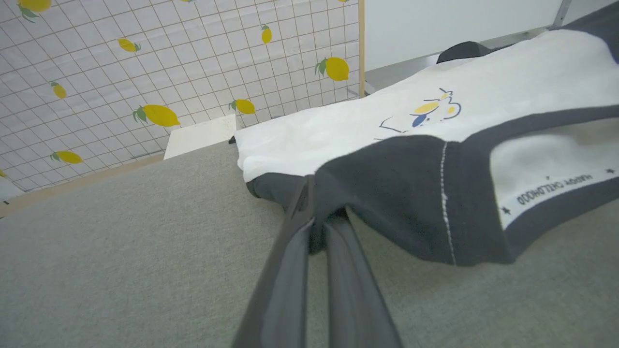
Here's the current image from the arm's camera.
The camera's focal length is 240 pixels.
> Guess how far pixel (86, 84) is from the lens. (Unit: cm) No need to be exact.
62
> Need the closer of pixel (551, 267) and pixel (337, 69) to the camera.
pixel (551, 267)
> which is deeper pixel (94, 290) or pixel (275, 102)
pixel (275, 102)
> What's the range from the camera to pixel (344, 49)? (Unit: cm) No need to be exact.
75
